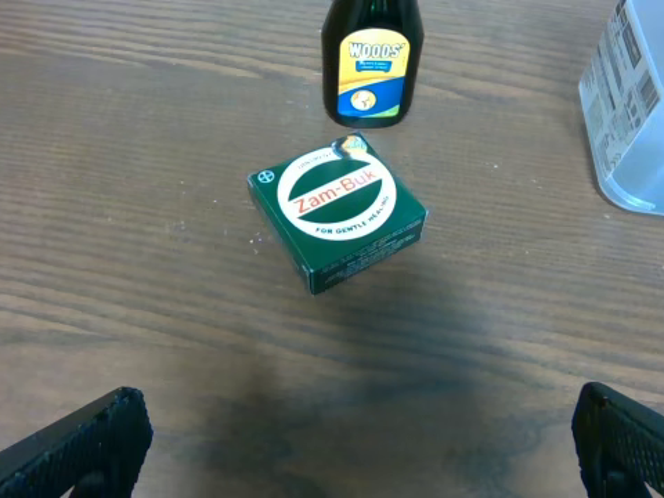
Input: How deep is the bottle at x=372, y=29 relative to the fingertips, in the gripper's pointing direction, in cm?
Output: 17.3 centimetres
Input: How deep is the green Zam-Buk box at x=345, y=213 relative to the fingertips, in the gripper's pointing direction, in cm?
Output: 12.5 centimetres
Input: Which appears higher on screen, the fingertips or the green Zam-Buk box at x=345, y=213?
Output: The green Zam-Buk box at x=345, y=213
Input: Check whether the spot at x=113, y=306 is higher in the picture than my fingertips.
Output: Yes
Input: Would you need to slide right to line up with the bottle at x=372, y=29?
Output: Yes
